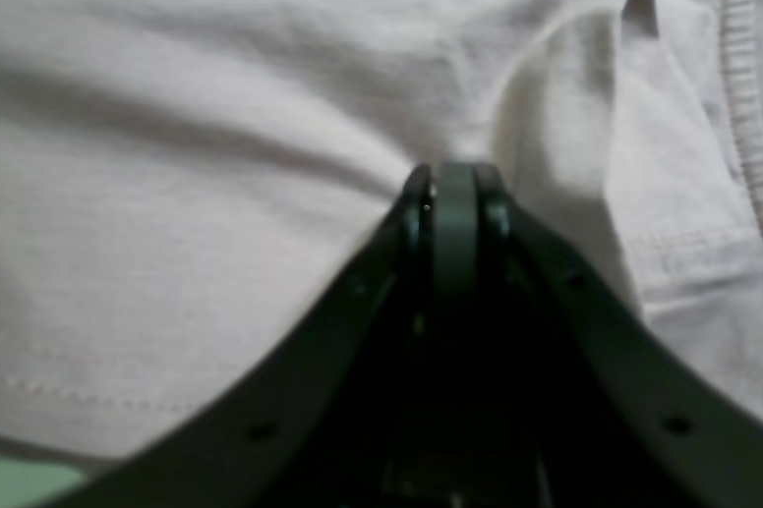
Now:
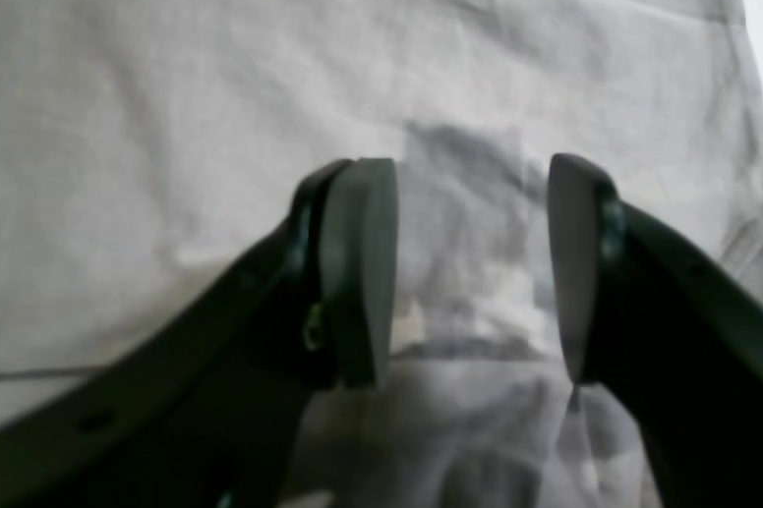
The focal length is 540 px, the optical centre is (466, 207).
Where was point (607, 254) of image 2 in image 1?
on the gripper
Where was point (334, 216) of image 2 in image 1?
on the gripper
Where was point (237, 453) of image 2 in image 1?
on the gripper
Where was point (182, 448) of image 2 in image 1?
on the gripper
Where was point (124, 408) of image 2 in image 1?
on the gripper
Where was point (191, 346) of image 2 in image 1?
on the gripper
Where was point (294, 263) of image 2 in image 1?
on the gripper
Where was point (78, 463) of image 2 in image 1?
on the gripper
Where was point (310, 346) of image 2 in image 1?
on the gripper
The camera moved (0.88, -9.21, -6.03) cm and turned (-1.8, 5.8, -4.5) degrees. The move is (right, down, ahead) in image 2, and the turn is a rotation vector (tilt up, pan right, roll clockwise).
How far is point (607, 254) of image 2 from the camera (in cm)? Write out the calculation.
Match in image 1: it moves with the camera, so can't triangulate
Depth ≈ 8.7 cm
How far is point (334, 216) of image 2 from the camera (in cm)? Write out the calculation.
Match in image 1: it moves with the camera, so can't triangulate
Depth ≈ 8.8 cm
